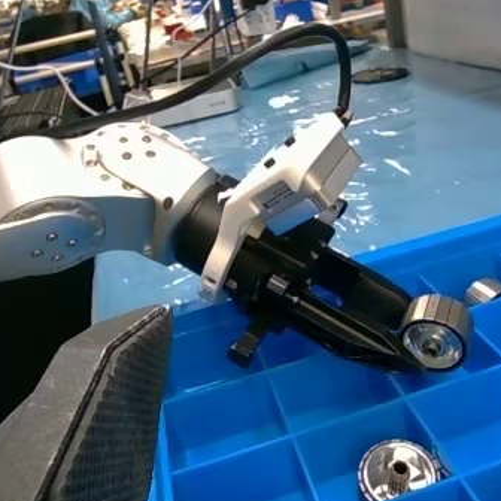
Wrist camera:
<question>Measure the width of the metal roller located at (437, 321) from the image. I need it in meters. Just the number.</question>
<answer>0.031</answer>
<question>What depth does the camera see the metal roller located at (437, 321) at? I need it in meters. Just the number.</question>
<answer>0.272</answer>
